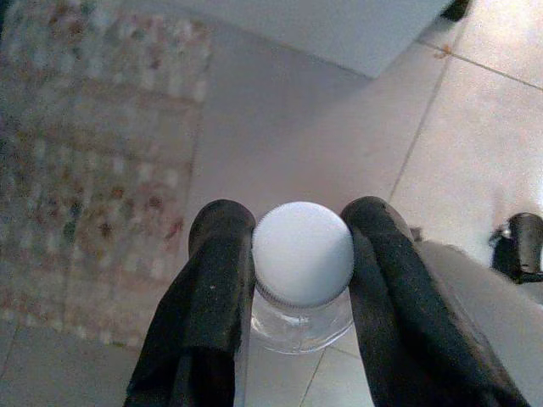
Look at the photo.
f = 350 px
Relative to the camera, the patterned rug at pixel [92, 169] sits at a depth of 658 mm.
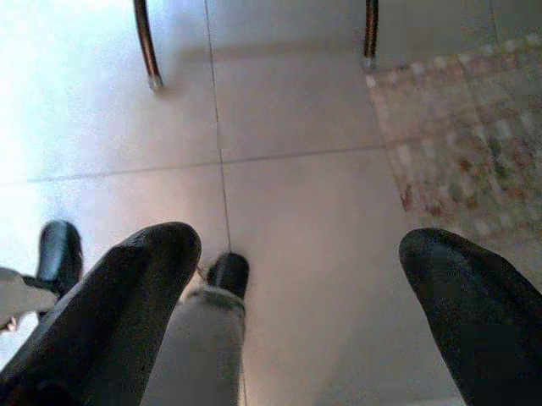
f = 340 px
Relative to the camera, the spot at [335, 229] sits at a depth of 673 mm.
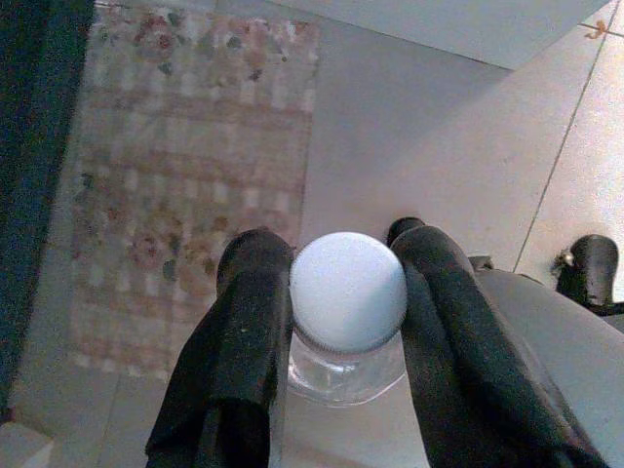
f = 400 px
Relative to the camera, the spot at [253, 97] sits at a depth of 650 mm.
